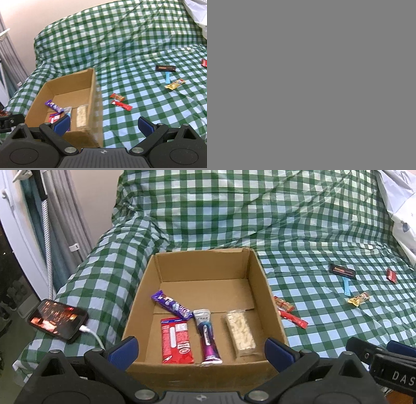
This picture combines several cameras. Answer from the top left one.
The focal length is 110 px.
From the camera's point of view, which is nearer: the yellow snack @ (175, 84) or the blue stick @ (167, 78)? It looks like the yellow snack is nearer.
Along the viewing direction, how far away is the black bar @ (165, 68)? Roughly 548 millimeters.
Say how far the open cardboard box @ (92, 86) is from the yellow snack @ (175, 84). Close to 354 millimeters.
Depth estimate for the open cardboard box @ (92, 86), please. It's about 408 millimeters away.
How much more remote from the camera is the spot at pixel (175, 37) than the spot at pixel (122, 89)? Approximately 116 millimeters.
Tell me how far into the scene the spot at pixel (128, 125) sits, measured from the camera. Its depth is about 370 millimeters.
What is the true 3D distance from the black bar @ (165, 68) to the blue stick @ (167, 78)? About 73 millimeters, straight-line.
